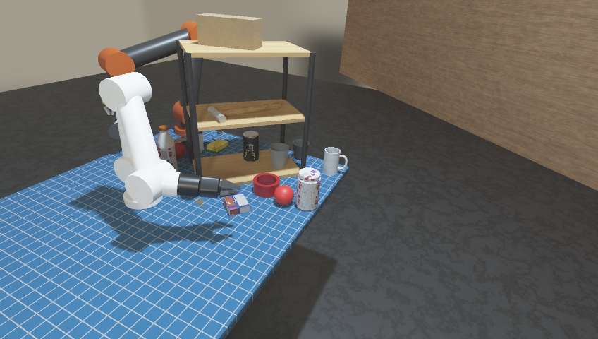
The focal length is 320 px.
Can you tell how far the cup @ (278,156) is from the camera?
[A] 131 cm [B] 214 cm
Answer: A
Compute the norm of the vector from the cup @ (278,156) to the spot at (252,163).
[A] 20 cm [B] 14 cm
Answer: B
Which is the far one, the jar @ (307,188) or the spot at (182,149)?
[A] the jar @ (307,188) [B] the spot at (182,149)
Answer: B
Is it more than 90 cm from the camera to the can @ (250,146)?
[A] Yes [B] No
Answer: A
From the camera's point of view, which is nearer: the spot at (486,325) or the spot at (252,163)?
[A] the spot at (252,163) [B] the spot at (486,325)
Answer: A
Between the jar @ (307,188) and the spot at (326,151), what's the distance?
[A] 33 cm [B] 20 cm [C] 54 cm [D] 12 cm
Answer: A
